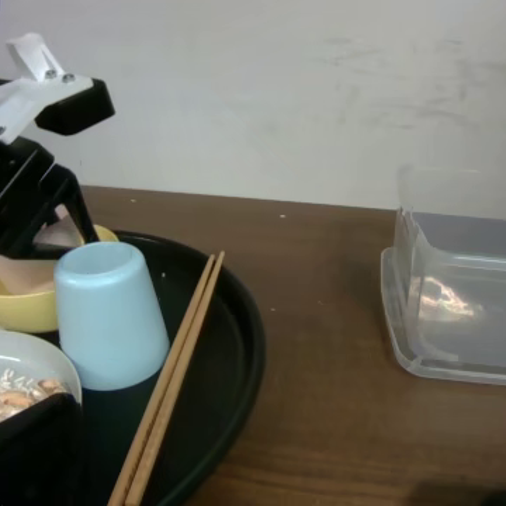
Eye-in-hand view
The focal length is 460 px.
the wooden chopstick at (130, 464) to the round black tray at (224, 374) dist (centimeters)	9.3
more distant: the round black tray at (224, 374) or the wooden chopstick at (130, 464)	round black tray
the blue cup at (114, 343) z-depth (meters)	0.304
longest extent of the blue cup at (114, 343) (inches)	4.0
